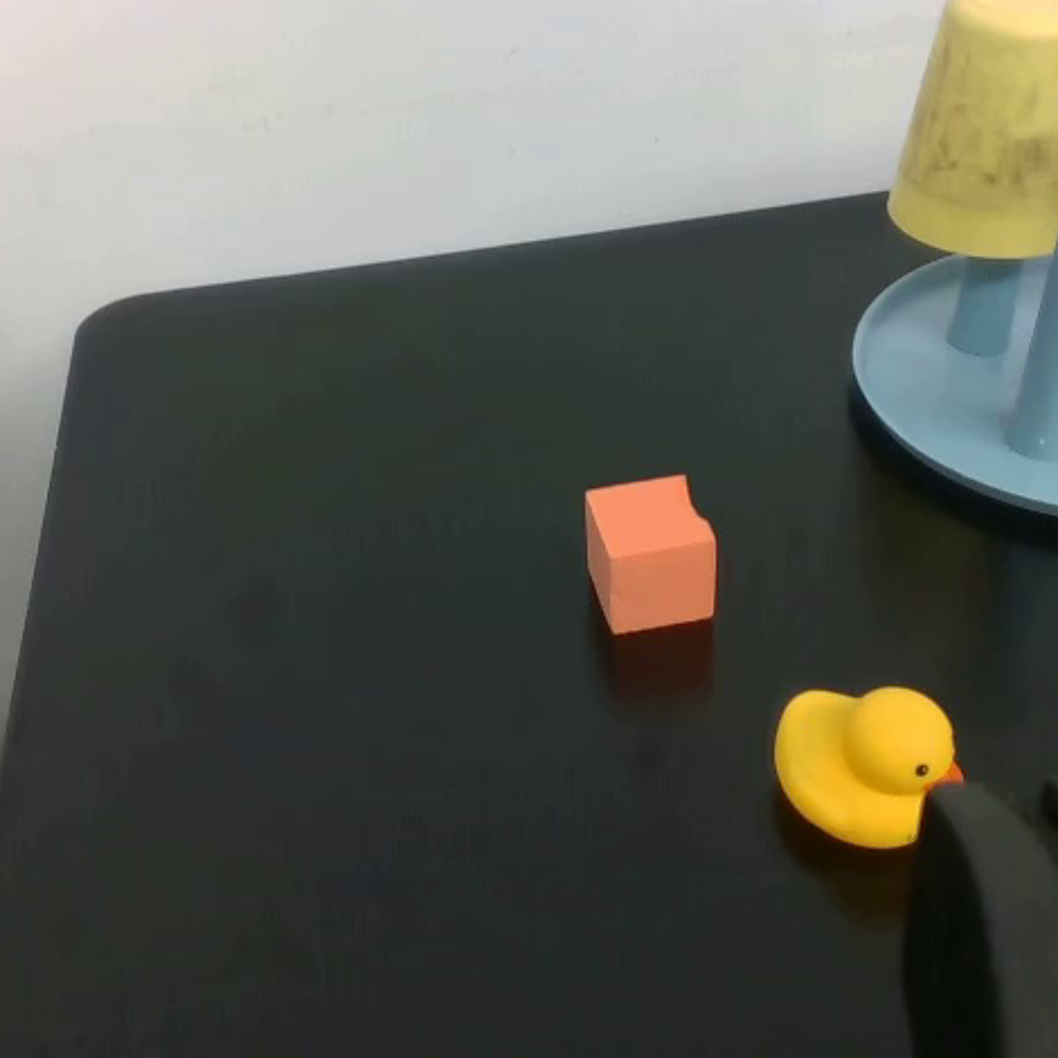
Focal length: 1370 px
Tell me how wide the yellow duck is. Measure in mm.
50mm

